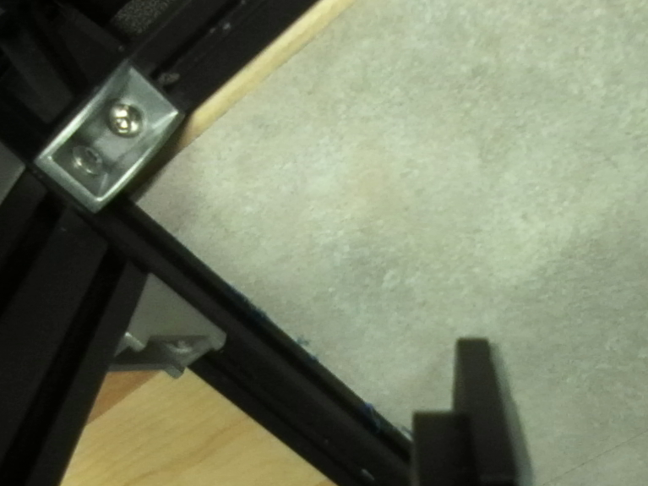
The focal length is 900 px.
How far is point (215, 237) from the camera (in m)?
0.256
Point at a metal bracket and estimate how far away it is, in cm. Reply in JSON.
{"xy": [117, 133], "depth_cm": 23.1}
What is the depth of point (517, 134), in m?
0.236
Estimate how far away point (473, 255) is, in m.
0.259
